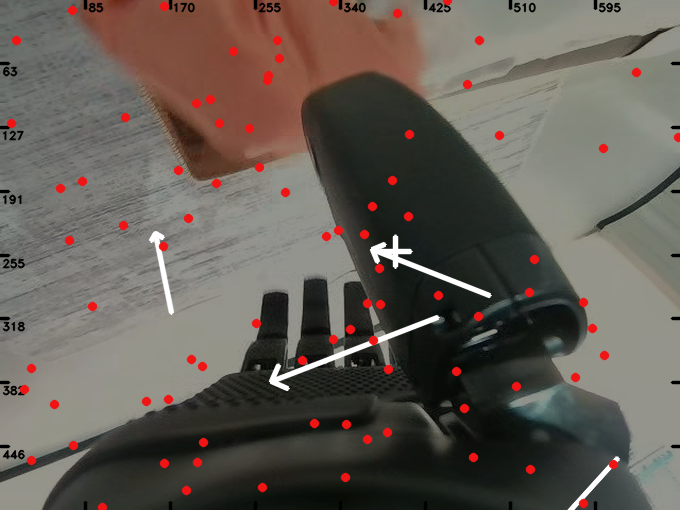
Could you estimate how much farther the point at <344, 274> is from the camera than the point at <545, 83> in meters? 0.62 metres.
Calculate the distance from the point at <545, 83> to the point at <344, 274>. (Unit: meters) 1.22 metres.
